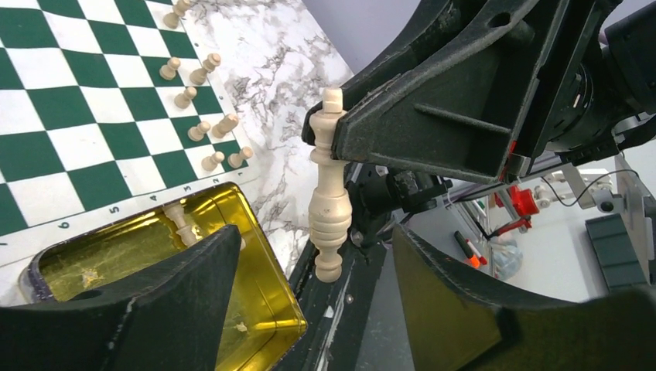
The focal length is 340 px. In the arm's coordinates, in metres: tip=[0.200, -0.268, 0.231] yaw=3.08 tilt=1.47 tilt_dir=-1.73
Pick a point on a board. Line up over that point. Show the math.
Board: pixel (101, 158)
Spot straight below the gripper: (314, 231)
Offset right in the picture: about -0.066 m
Offset up in the picture: about 0.118 m
Picture right, in the arm's axes = (cos(yaw), sin(yaw)) = (cos(3.08), sin(3.08)) = (-0.998, 0.062)
Picture up, in the arm's axes = (-sin(yaw), cos(yaw)) = (-0.062, -0.998)
Move = offset right * picture right + offset up * picture up = -0.066 * (-0.998, 0.062) + 0.118 * (-0.062, -0.998) = (0.059, -0.122) m
Target = tip + move = (0.200, -0.268) + (0.059, -0.122) = (0.259, -0.390) m
Distance to move = sqrt(0.059^2 + (-0.122)^2) = 0.136 m
Lined up to begin with (within 0.02 m)? 0.136 >= 0.02, so no
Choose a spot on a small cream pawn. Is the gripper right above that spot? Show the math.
Small cream pawn: pixel (237, 158)
Spot straight below the gripper: (314, 231)
Offset right in the picture: about 0.057 m (measured in the arm's xy plane; from this camera angle, the point appears left of the landing spot)
Offset up in the picture: about 0.179 m
Picture right, in the arm's axes = (cos(yaw), sin(yaw)) = (cos(3.08), sin(3.08)) = (-0.998, 0.062)
Picture up, in the arm's axes = (-sin(yaw), cos(yaw)) = (-0.062, -0.998)
Move = offset right * picture right + offset up * picture up = 0.057 * (-0.998, 0.062) + 0.179 * (-0.062, -0.998) = (-0.068, -0.175) m
Target = tip + move = (0.200, -0.268) + (-0.068, -0.175) = (0.132, -0.443) m
Distance to move = sqrt((-0.068)^2 + (-0.175)^2) = 0.188 m
Lined up (within 0.02 m)? 0.188 >= 0.02, so no
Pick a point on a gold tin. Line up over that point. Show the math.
Gold tin: pixel (94, 259)
Spot straight below the gripper: (314, 231)
Offset right in the picture: about -0.043 m
Offset up in the picture: about 0.031 m (measured in the arm's xy plane; from this camera angle, the point appears below the landing spot)
Picture right, in the arm's axes = (cos(yaw), sin(yaw)) = (cos(3.08), sin(3.08)) = (-0.998, 0.062)
Picture up, in the arm's axes = (-sin(yaw), cos(yaw)) = (-0.062, -0.998)
Move = offset right * picture right + offset up * picture up = -0.043 * (-0.998, 0.062) + 0.031 * (-0.062, -0.998) = (0.041, -0.034) m
Target = tip + move = (0.200, -0.268) + (0.041, -0.034) = (0.241, -0.302) m
Distance to move = sqrt(0.041^2 + (-0.034)^2) = 0.053 m
Lined up to begin with (within 0.02 m)? 0.053 >= 0.02, so no
